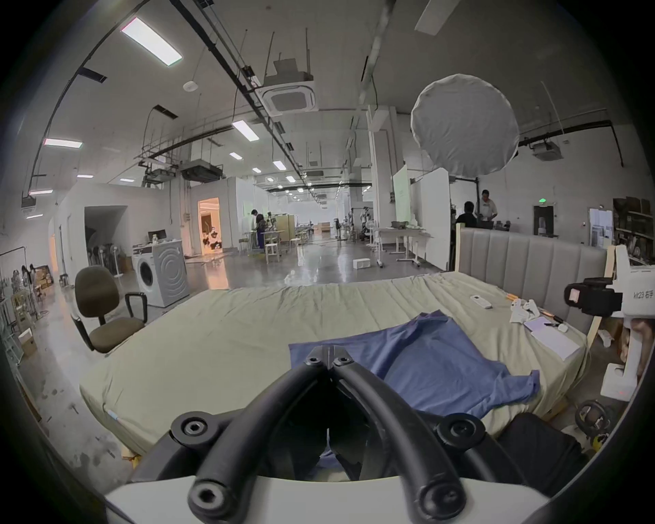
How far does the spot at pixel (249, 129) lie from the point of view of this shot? 373.6 cm
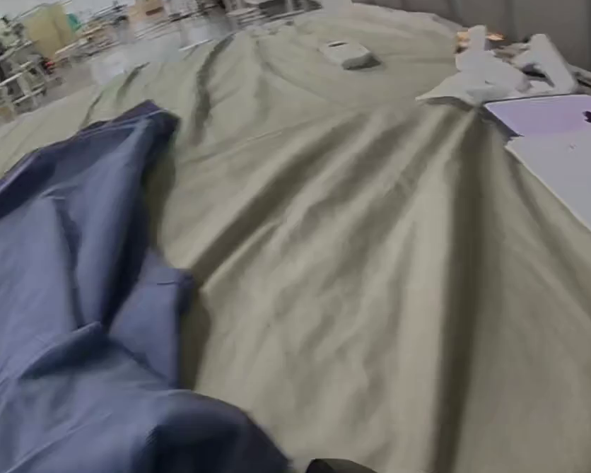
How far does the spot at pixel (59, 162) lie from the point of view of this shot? 42.2 cm
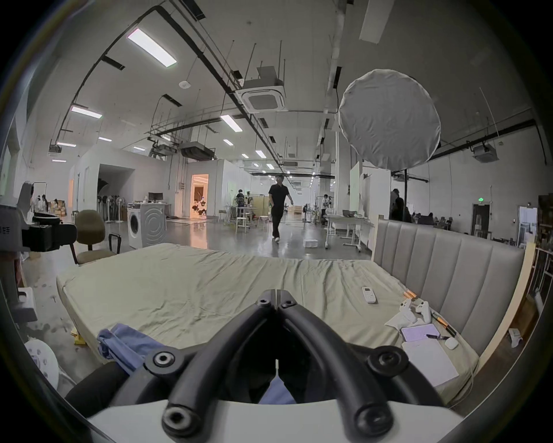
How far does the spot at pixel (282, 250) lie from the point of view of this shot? 332.7 cm
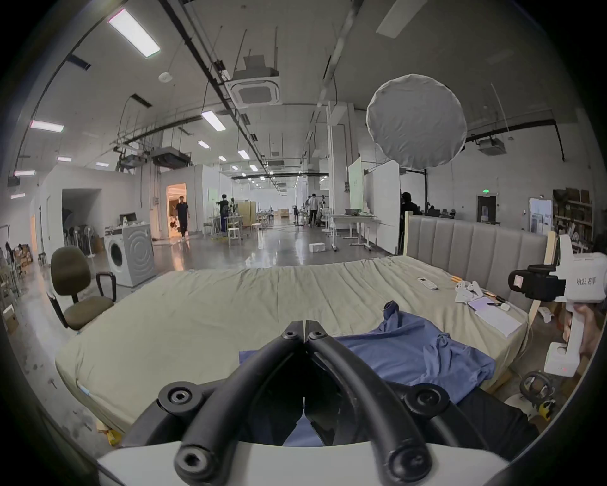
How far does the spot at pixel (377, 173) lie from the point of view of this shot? 352.7 cm
